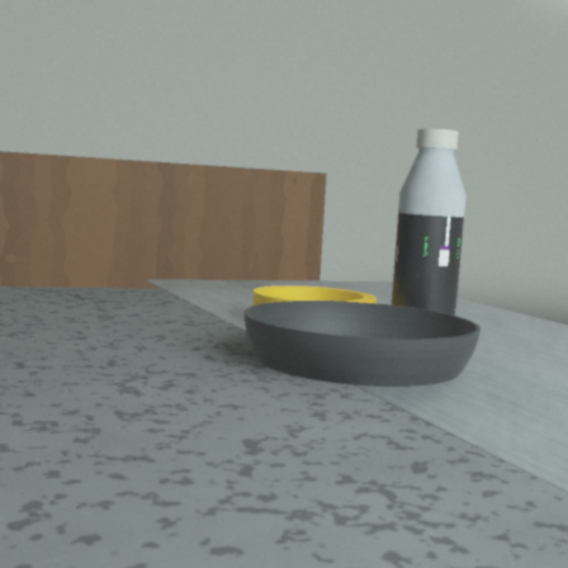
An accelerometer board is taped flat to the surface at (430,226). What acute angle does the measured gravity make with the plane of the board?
0°

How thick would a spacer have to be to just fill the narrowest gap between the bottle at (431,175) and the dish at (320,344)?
3.9 cm

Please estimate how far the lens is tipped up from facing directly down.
83°

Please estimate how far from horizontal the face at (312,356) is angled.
71°

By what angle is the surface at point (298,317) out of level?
74°

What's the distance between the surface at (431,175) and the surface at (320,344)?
21.2 cm

